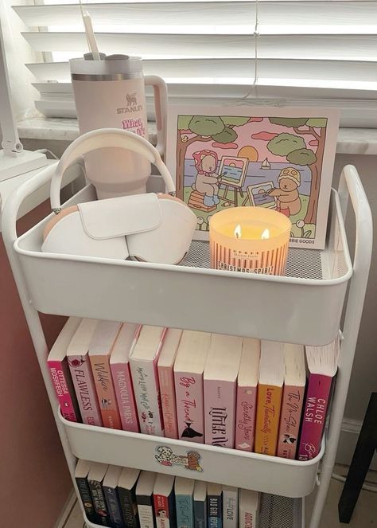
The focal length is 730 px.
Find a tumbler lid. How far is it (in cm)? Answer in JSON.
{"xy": [108, 66], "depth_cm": 104.8}
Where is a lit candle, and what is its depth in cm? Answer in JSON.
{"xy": [250, 240], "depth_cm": 99.3}
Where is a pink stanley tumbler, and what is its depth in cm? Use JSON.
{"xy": [116, 109], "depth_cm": 107.5}
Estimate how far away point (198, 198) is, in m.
1.18
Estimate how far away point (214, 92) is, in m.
1.35
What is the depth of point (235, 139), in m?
1.15
